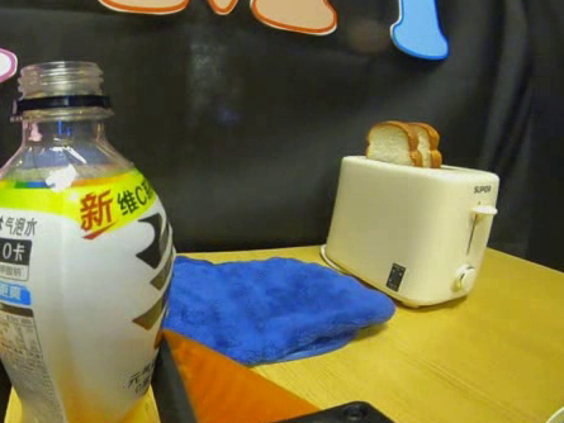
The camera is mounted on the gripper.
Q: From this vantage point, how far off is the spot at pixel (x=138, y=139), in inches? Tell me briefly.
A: Maybe 16.8 in.
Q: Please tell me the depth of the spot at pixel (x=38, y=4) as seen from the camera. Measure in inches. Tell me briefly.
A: 12.7 in or so.
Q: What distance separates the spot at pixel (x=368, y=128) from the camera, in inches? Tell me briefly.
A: 23.4 in, roughly.
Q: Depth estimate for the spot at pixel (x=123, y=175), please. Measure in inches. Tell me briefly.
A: Depth: 3.6 in.
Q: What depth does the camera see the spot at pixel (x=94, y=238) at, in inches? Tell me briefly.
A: About 3.2 in from the camera.
